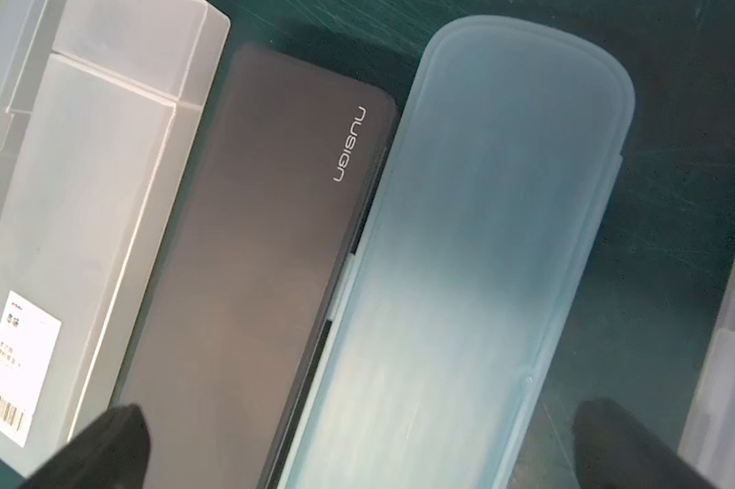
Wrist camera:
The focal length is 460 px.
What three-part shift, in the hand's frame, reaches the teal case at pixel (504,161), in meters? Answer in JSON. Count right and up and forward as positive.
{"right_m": 0.053, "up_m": 0.020, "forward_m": 0.087}

